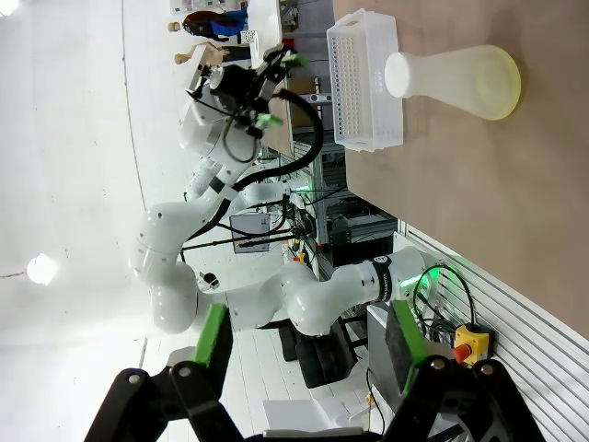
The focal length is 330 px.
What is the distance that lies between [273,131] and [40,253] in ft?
13.447

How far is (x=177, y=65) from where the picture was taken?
3995 mm

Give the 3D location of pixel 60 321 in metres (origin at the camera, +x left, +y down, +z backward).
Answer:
(3.074, 1.241, -3.441)

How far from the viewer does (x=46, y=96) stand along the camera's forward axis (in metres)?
3.403

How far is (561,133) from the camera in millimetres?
287

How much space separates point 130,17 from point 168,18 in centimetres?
56.5

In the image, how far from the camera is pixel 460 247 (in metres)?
0.519

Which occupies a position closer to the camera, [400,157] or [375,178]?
[400,157]

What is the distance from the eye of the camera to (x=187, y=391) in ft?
0.318

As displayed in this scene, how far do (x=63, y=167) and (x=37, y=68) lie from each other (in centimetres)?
153.3

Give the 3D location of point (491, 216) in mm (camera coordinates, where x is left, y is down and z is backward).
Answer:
(-288, -14, -435)

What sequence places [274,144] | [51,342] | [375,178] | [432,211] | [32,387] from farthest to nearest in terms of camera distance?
[51,342], [32,387], [274,144], [375,178], [432,211]

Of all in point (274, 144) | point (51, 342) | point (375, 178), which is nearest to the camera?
point (375, 178)

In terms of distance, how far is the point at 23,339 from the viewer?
299.9 centimetres

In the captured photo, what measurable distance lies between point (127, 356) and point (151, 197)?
2.187 metres

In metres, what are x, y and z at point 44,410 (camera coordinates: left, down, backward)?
(2.412, 1.758, -2.163)

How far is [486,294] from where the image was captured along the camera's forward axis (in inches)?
25.28

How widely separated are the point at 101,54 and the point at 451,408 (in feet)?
16.442

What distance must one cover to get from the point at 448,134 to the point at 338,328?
210.8 cm

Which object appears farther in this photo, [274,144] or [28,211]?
[28,211]

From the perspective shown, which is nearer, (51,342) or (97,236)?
(51,342)

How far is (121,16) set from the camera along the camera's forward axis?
3521mm

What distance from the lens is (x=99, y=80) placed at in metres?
3.646
